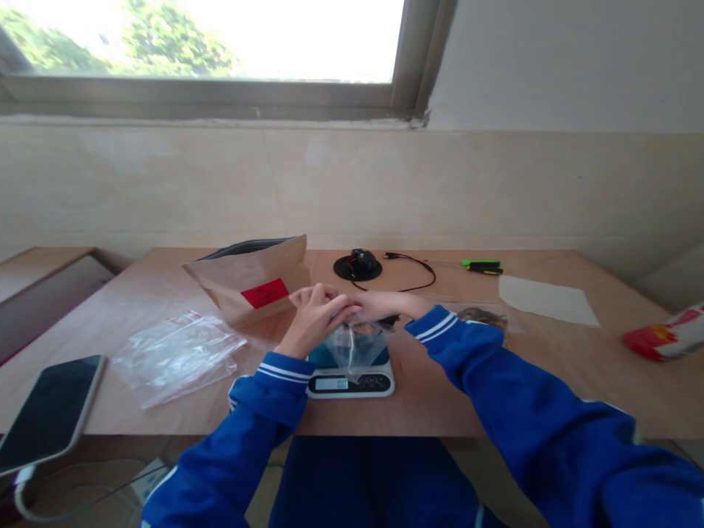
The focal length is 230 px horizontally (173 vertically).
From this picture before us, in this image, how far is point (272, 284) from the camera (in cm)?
37.3

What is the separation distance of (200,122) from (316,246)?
41.8 cm

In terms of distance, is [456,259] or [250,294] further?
[456,259]

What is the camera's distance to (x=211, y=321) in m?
0.43

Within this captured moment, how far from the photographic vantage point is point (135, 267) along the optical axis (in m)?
0.57

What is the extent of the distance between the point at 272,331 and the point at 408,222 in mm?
479

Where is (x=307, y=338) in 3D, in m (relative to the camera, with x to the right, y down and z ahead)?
(-0.058, 0.129, 0.300)

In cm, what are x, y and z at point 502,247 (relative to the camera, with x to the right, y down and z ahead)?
(43.1, -6.4, 68.9)

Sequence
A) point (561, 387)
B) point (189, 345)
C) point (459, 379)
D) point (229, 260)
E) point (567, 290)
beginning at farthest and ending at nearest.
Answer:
point (567, 290) → point (189, 345) → point (229, 260) → point (459, 379) → point (561, 387)

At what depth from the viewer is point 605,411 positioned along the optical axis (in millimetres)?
211

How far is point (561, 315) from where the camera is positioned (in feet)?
1.63

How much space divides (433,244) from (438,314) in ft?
1.52

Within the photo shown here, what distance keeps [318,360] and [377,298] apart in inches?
6.39

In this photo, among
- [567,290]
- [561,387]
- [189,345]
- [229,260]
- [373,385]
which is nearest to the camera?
[561,387]

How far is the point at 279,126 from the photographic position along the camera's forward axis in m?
0.44

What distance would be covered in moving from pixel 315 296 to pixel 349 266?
0.29 m

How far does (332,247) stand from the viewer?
683 mm

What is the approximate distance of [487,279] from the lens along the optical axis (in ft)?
1.91

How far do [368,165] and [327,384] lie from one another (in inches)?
21.73

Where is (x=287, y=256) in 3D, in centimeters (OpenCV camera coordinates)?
(-10.1, -1.4, 36.3)

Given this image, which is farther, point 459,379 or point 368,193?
point 368,193

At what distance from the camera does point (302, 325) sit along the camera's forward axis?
1.007 ft

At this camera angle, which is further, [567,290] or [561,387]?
[567,290]
